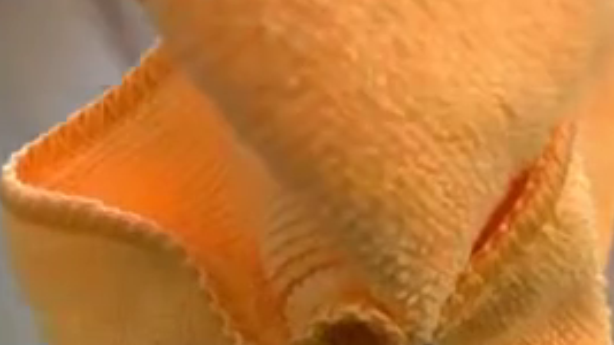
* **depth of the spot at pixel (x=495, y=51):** 93 millimeters.
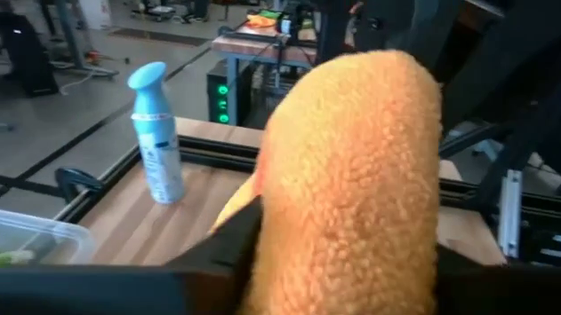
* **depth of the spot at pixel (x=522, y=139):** 484 millimeters.
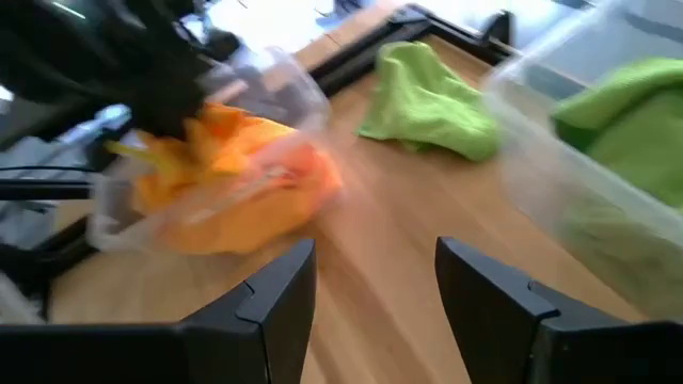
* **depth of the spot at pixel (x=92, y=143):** 298 millimeters.
